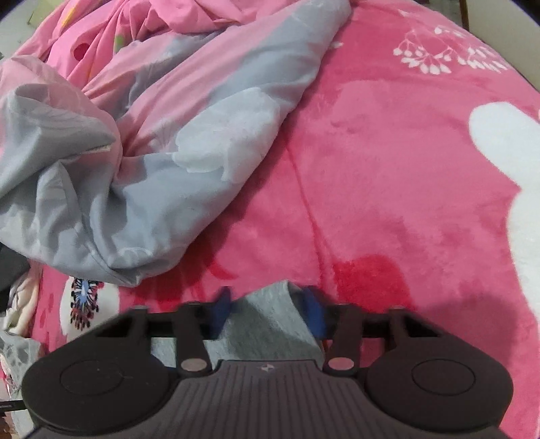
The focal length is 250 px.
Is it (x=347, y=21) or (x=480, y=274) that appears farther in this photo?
(x=347, y=21)

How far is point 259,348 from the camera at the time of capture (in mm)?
135

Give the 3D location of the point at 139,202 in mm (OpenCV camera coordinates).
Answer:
(-103, -24, 183)

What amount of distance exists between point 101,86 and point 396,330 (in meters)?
0.442

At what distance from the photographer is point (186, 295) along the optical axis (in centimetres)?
19.8

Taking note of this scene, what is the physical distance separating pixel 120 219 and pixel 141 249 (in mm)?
35

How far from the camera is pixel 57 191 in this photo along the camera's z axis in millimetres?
150

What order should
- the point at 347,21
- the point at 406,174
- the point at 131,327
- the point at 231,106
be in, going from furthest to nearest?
the point at 347,21 → the point at 231,106 → the point at 406,174 → the point at 131,327

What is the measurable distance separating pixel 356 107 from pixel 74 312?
1.483 feet

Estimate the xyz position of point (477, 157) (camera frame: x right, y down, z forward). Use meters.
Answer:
(0.152, -0.054, 0.130)

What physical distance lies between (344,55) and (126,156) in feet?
0.929

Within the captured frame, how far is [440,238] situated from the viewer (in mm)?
127

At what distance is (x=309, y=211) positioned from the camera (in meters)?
0.178

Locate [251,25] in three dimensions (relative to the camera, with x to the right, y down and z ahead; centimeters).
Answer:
(-2.1, -25.5, 23.5)

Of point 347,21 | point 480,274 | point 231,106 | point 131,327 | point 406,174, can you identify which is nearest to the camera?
point 131,327

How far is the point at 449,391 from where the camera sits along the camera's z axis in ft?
0.125

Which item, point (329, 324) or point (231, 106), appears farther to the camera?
point (231, 106)

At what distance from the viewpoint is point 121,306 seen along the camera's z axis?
0.767ft

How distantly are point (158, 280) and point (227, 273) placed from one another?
81mm

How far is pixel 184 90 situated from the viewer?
0.229m

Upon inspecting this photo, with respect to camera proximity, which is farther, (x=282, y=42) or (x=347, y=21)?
(x=347, y=21)

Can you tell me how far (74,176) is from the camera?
169 mm

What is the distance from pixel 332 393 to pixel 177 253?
0.168 meters
